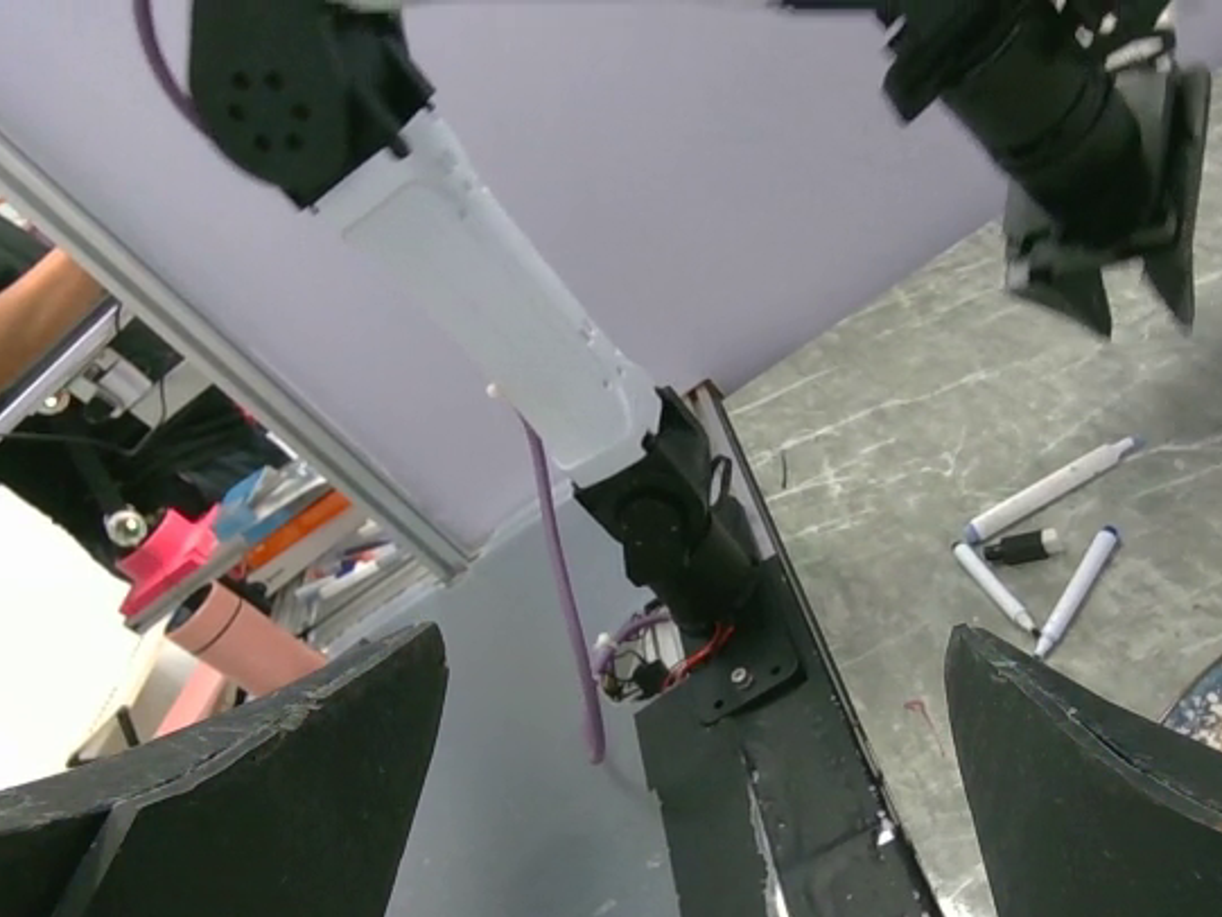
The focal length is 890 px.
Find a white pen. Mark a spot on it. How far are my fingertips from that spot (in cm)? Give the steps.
Where the fingertips would meet: pixel (689, 647), depth: about 14.9 cm
White pen: pixel (1094, 464), depth: about 50.0 cm
Ahead = object depth - fingertip depth = 50.0 - 14.9 = 35.1 cm
Right of the fingertips: about 21.6 cm
Down from the fingertips: about -6.0 cm
Total distance = sqrt(ahead^2 + right^2 + down^2) = sqrt(35.1^2 + 21.6^2 + (-6.0)^2) = 41.6 cm
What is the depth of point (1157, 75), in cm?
39.4
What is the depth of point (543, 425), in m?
0.474
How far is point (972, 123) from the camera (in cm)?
36.3
